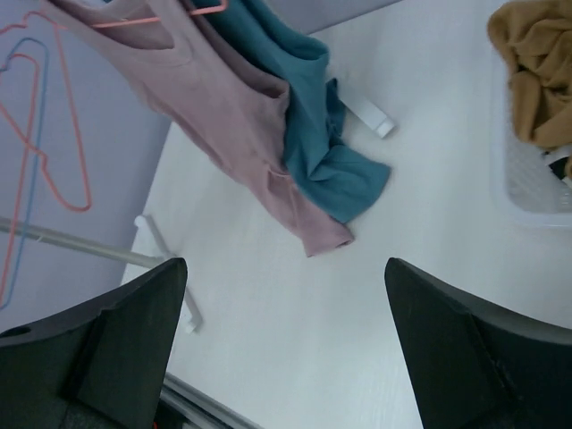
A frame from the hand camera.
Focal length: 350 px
Q: Does the white basket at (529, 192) appear on the right-hand side relative to the gripper?
[A] No
[B] Yes
A: [B] Yes
Q: What advance is still needed to bring the fingertips level with the white basket?
[A] 16.0 cm
[B] 8.4 cm
A: [A] 16.0 cm
